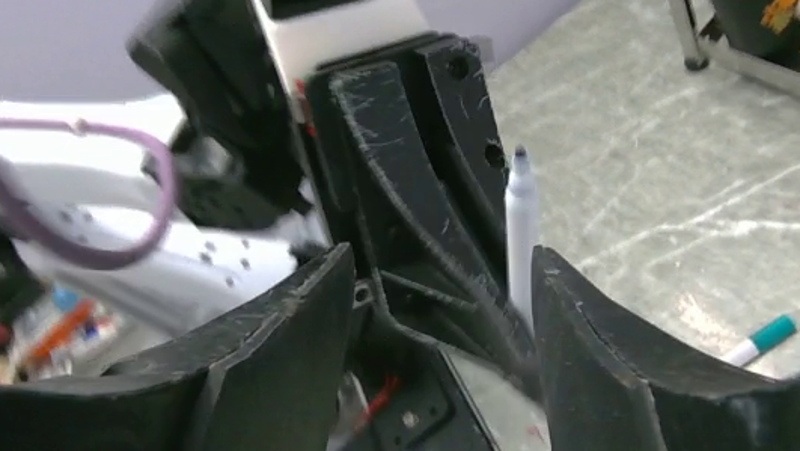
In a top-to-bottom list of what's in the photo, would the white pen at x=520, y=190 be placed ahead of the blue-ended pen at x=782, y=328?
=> yes
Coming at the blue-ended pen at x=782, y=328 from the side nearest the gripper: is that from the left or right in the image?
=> left
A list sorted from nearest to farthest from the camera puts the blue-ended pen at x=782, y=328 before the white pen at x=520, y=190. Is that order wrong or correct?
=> wrong
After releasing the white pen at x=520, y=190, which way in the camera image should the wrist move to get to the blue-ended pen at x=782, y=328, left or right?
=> right
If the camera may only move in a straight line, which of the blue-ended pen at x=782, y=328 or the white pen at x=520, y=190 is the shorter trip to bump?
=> the white pen
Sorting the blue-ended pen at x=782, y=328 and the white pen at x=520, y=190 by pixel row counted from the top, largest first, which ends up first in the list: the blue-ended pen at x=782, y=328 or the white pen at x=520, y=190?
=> the blue-ended pen
